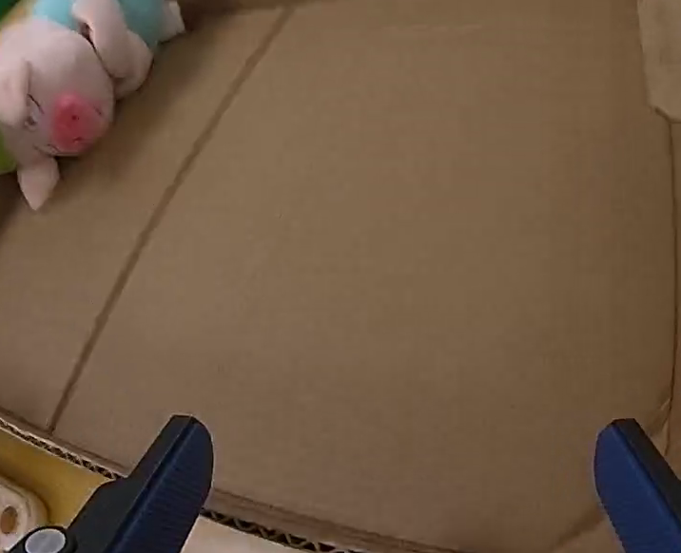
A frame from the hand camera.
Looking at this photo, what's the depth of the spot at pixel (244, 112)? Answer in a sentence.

The estimated depth of the spot at pixel (244, 112) from the camera is 32.5 cm.

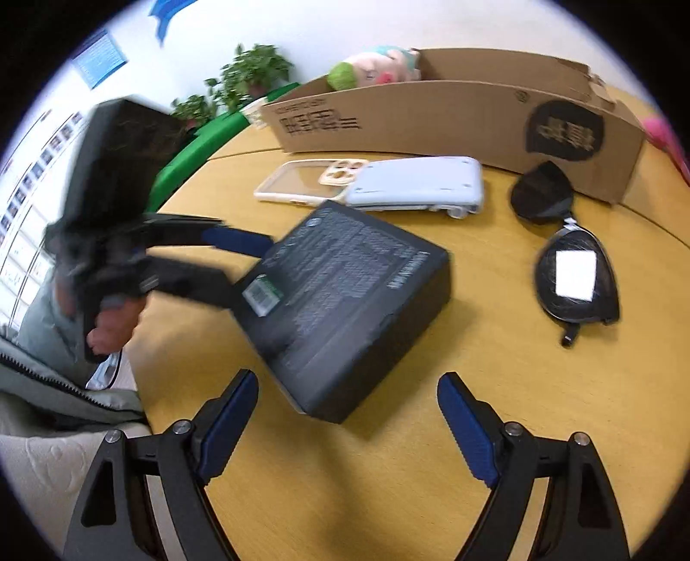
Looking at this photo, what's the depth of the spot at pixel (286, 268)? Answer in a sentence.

The estimated depth of the spot at pixel (286, 268) from the camera is 14.7 cm.

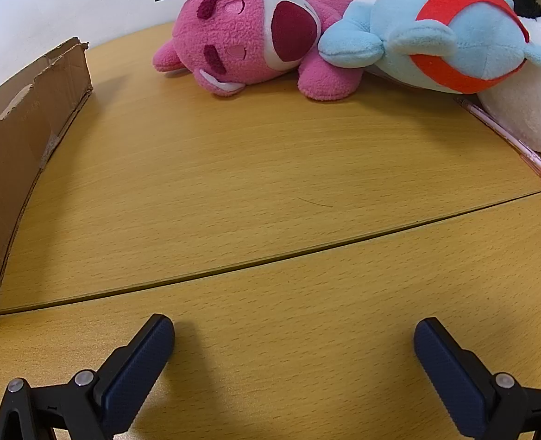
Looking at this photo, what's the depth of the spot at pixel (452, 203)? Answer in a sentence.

The estimated depth of the spot at pixel (452, 203) from the camera is 14.3 cm.

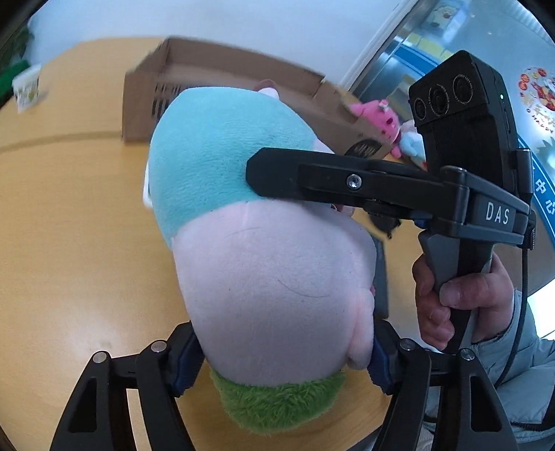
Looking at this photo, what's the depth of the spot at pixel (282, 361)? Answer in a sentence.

The estimated depth of the spot at pixel (282, 361) from the camera is 7.5 cm.

